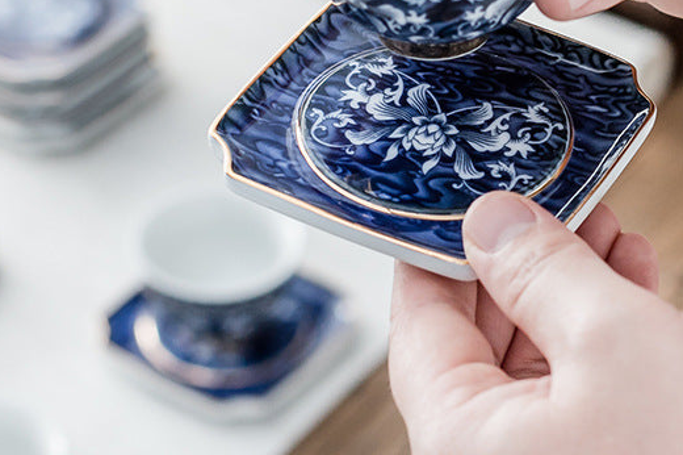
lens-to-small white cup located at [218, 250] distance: 919 millimeters.
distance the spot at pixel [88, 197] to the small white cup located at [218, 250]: 81 millimeters.
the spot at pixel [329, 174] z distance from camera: 691 millimeters.
